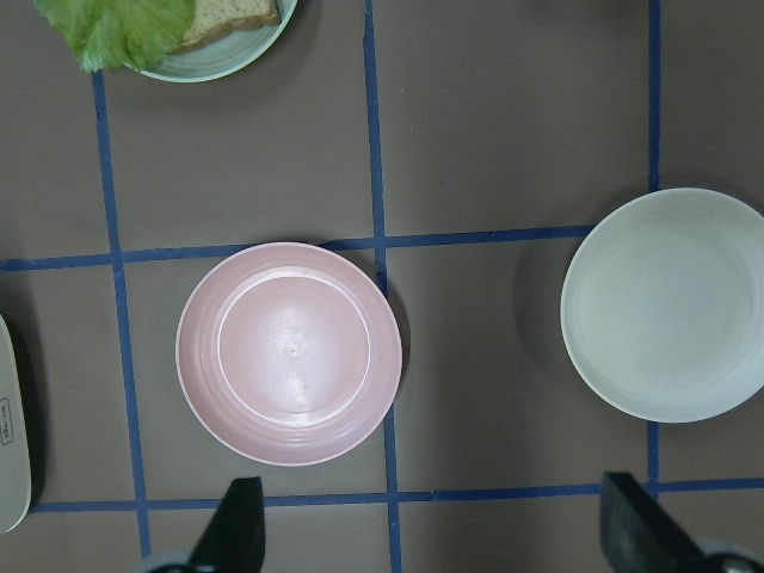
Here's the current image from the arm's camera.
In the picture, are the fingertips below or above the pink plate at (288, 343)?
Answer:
below
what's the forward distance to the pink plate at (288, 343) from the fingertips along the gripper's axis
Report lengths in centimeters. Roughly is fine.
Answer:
about 35 cm
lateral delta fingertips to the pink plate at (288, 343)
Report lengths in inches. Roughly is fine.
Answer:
4 in left
